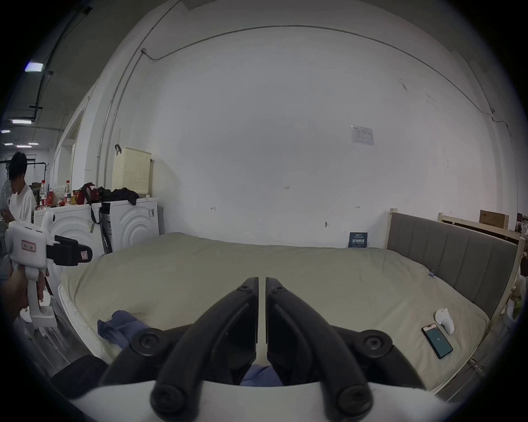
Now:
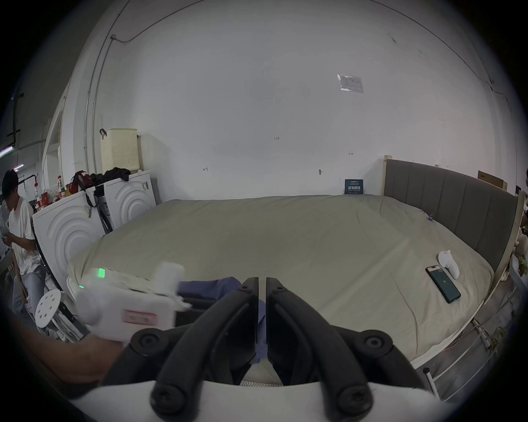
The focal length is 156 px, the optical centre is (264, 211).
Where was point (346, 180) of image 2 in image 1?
[351, 233]
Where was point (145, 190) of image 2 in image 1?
[150, 217]
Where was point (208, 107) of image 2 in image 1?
[223, 147]
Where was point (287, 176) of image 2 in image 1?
[293, 226]
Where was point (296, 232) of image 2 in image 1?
[299, 291]
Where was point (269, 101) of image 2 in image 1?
[283, 149]
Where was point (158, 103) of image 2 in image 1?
[176, 132]
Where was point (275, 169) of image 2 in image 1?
[282, 219]
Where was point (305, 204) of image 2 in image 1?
[309, 258]
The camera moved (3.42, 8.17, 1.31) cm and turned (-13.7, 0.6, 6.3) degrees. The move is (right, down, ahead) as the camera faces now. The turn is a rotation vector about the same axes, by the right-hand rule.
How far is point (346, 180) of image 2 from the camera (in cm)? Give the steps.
In image 1: (351, 233)
Lens distortion: too large to triangulate
Depth by eye ≈ 119.3 cm
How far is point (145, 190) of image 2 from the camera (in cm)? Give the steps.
In image 1: (150, 217)
Lens distortion: too large to triangulate
Depth by eye ≈ 119.7 cm
